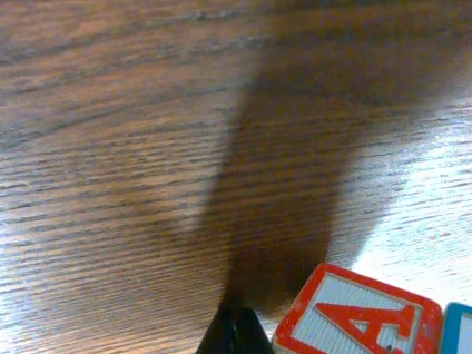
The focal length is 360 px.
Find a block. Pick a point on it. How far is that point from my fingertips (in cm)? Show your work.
Where the fingertips would meet: pixel (236, 326), depth ≈ 9.5 cm
Block: pixel (354, 342), depth ≈ 7.8 cm
Forward = object depth - fingertip depth = 7.8 - 9.5 = -1.7 cm
Right of the fingertips ≈ 2.6 cm
Down from the fingertips ≈ -0.3 cm
Total distance = √(forward² + right² + down²) = √((-1.7)² + 2.6² + (-0.3)²) = 3.1 cm
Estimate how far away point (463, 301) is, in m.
0.125
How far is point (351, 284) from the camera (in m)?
0.088
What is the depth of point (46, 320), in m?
0.082
